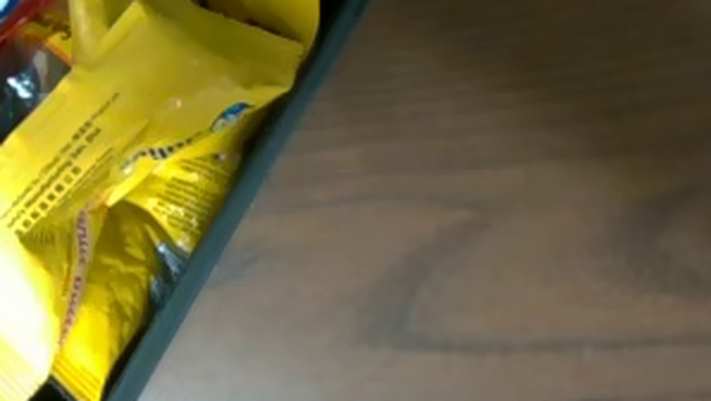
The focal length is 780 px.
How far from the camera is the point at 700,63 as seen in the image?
0.31m

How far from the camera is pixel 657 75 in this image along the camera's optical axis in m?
0.30

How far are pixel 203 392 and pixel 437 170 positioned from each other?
0.12m

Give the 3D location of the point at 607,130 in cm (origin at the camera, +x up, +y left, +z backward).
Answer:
(2.6, -9.2, -30.1)

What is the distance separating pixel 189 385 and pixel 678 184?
0.20 m

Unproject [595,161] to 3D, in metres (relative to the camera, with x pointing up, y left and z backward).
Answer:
(0.014, -0.087, -0.299)

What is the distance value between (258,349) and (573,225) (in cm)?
12.4

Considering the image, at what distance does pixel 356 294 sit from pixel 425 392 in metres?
0.04

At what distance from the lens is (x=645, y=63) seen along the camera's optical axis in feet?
1.00

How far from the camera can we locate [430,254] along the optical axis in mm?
289

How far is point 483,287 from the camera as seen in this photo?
0.29m

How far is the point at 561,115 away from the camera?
0.980ft

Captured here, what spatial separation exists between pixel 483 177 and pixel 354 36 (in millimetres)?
70

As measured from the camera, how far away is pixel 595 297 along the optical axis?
29.7 cm

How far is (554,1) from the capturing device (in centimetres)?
30.0

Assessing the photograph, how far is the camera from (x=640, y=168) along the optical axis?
302 millimetres

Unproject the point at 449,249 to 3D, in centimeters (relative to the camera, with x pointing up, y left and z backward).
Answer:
(-1.8, -3.3, -29.1)

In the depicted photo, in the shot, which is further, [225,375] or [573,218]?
[573,218]

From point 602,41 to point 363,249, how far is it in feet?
0.39
